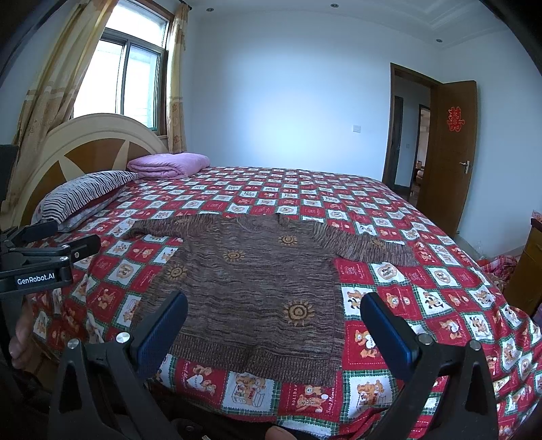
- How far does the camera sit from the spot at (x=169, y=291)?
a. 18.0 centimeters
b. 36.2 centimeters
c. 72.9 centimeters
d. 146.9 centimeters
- b
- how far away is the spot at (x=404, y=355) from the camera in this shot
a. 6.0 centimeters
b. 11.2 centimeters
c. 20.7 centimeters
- a
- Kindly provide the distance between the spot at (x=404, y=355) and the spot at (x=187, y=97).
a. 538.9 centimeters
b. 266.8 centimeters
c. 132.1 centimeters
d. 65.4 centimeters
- b
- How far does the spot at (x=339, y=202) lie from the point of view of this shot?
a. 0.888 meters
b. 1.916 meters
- a
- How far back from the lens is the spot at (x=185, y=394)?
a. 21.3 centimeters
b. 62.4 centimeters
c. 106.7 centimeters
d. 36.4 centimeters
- a
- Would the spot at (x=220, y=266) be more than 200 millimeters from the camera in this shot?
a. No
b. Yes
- b
